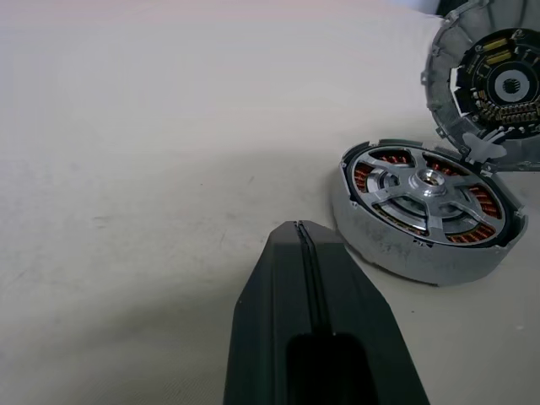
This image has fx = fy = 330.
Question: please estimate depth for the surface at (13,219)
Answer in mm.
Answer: 165 mm

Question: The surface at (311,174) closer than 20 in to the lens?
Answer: Yes

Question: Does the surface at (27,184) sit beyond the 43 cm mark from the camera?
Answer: No

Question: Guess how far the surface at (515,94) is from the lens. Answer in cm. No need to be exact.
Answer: 16 cm

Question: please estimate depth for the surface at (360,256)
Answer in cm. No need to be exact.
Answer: 17 cm

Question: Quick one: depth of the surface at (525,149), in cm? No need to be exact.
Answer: 16 cm

